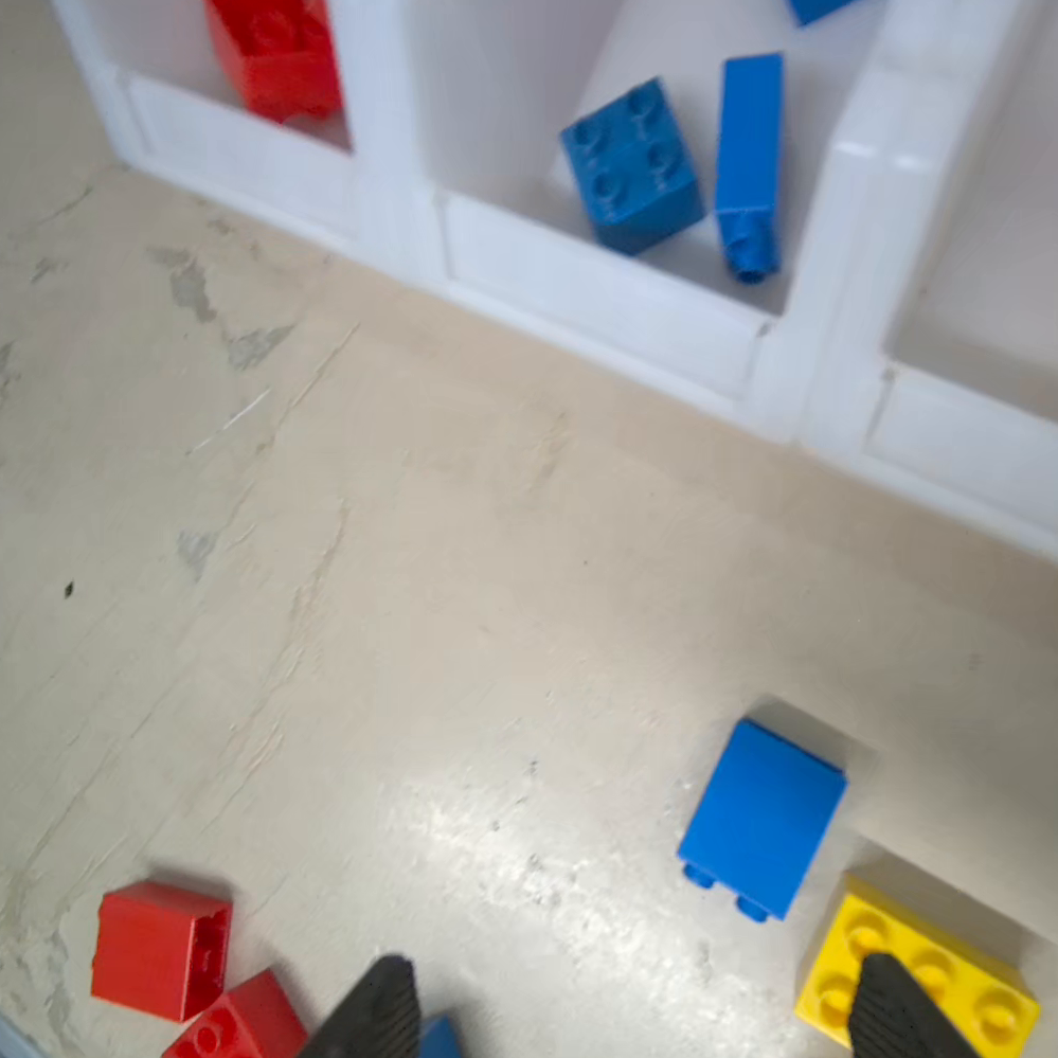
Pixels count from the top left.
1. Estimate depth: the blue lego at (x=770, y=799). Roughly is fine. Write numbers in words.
nineteen centimetres
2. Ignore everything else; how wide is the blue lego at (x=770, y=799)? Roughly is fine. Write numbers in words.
three centimetres
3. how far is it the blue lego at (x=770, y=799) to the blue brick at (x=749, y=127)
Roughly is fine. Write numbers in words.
sixteen centimetres
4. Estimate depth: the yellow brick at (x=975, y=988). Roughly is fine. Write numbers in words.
seventeen centimetres
